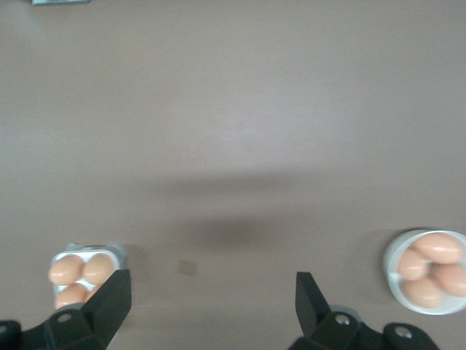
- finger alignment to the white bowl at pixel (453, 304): right: 0.316 m, down: 0.143 m
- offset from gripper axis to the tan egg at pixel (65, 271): left: 0.231 m, down: 0.105 m
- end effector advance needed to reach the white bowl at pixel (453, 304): 0.205 m
